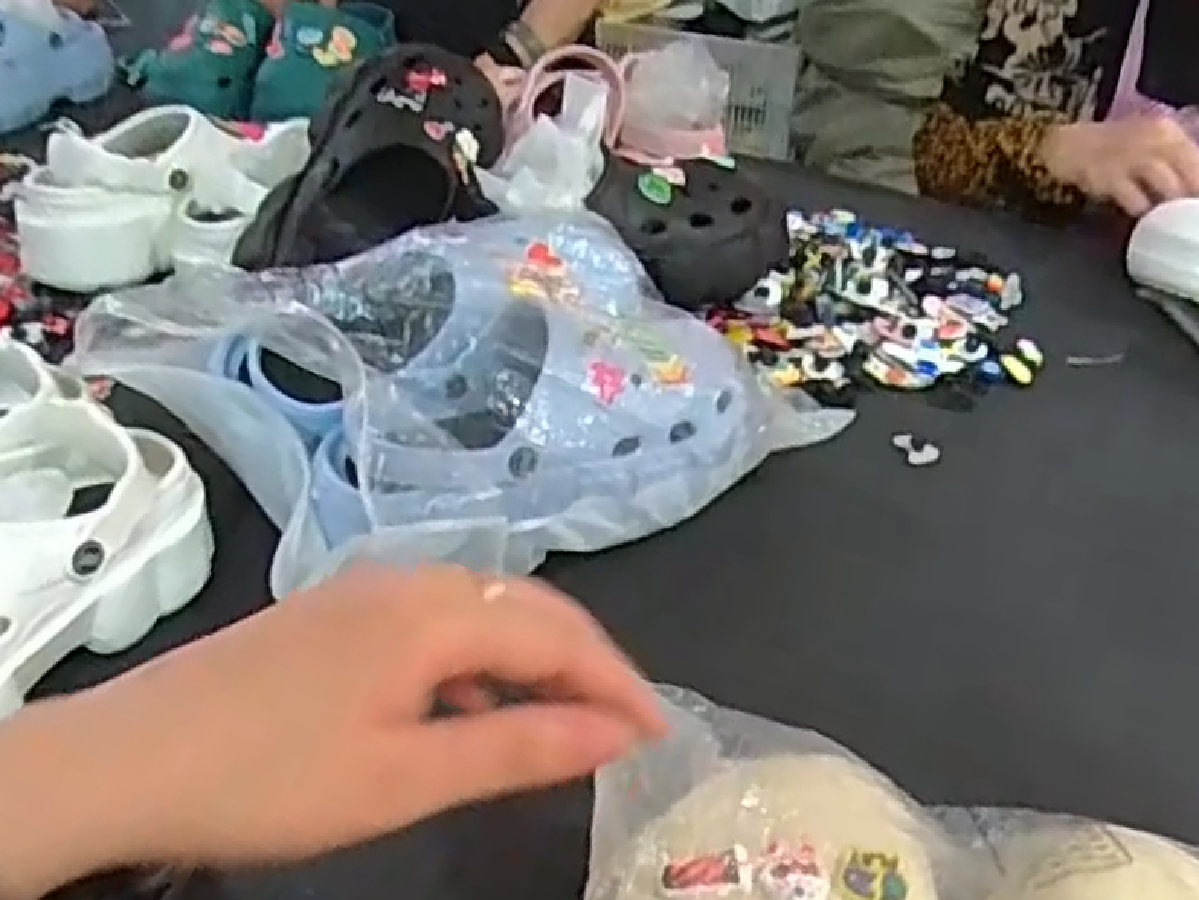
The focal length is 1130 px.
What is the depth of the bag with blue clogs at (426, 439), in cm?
63.0
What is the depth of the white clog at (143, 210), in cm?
86.4
